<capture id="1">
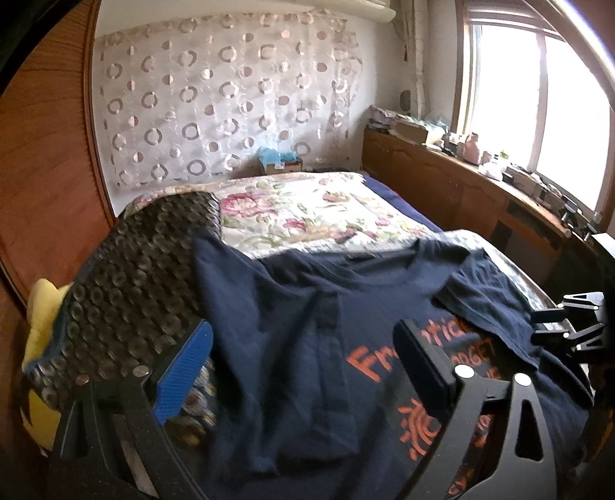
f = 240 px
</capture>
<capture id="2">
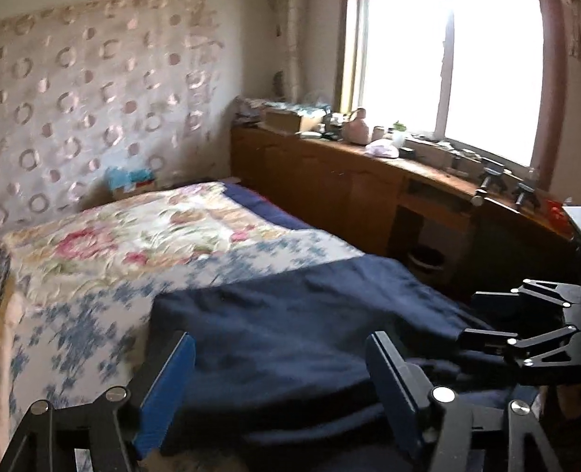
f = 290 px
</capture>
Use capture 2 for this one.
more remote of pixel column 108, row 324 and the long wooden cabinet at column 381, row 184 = long wooden cabinet at column 381, row 184
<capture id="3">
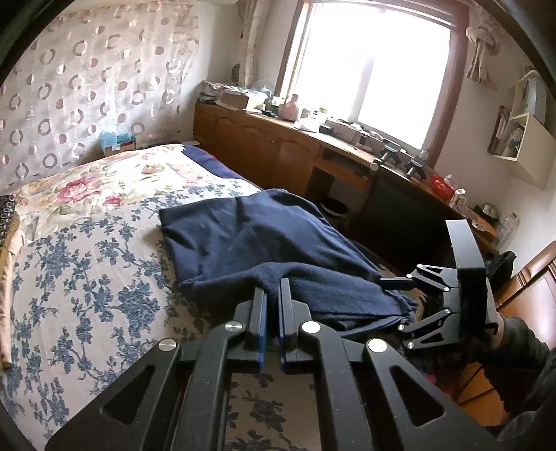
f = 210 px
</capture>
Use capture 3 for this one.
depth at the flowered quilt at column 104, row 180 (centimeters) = 76.9
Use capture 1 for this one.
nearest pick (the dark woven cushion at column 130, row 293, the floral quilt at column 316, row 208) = dark woven cushion
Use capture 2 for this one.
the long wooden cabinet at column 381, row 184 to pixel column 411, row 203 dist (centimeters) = 18.5
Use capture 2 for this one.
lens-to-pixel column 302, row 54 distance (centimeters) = 192.6
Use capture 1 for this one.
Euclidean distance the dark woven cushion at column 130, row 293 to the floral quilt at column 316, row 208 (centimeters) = 94.0
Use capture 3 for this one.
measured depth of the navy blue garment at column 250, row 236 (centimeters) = 29.3
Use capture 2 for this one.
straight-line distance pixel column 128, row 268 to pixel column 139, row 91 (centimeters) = 143.4
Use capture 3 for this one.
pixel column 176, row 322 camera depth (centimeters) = 20.3
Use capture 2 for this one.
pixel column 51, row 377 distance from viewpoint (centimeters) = 19.2
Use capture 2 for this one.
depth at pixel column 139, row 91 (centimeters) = 156.5
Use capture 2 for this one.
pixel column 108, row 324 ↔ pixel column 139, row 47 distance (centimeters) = 192.6
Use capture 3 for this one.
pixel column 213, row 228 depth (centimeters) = 31.0
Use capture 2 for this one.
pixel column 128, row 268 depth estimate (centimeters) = 75.1
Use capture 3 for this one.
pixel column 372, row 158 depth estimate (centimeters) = 126.3
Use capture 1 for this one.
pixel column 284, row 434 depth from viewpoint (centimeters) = 14.4
